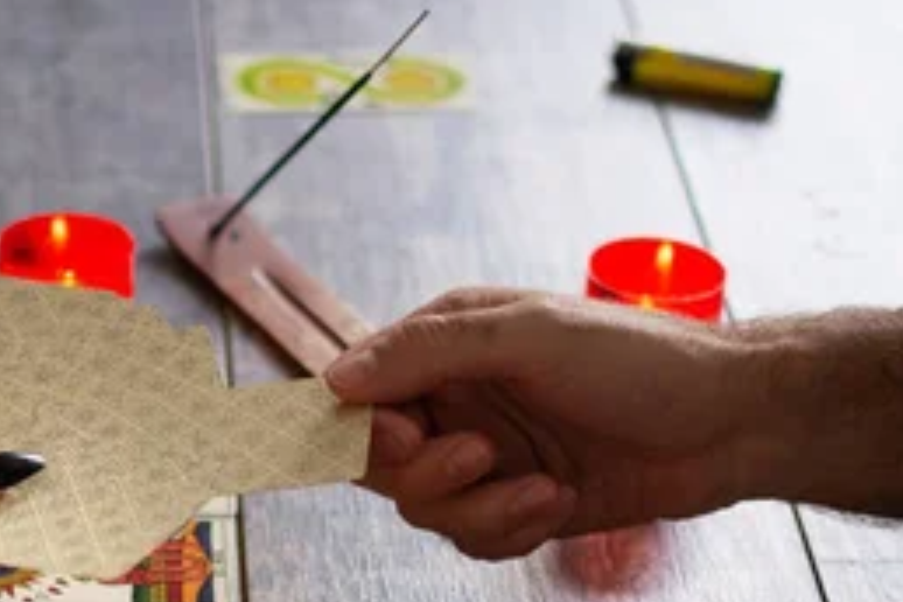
Prompt: Estimate how far from the lens the incense stick at column 313, row 131 is. In feet, please.
Response: 4.8ft from the camera.

Prompt: What's the depth to the point at column 117, row 36 in feet?
Response: 5.6ft or so.

Prompt: How far away from the viewer does the point at column 309, row 253 sit in feet?
Response: That's 4.9ft.

Prompt: How far does the point at column 428, row 68 lie from the point of view of this shot in feet?
Response: About 5.5ft.

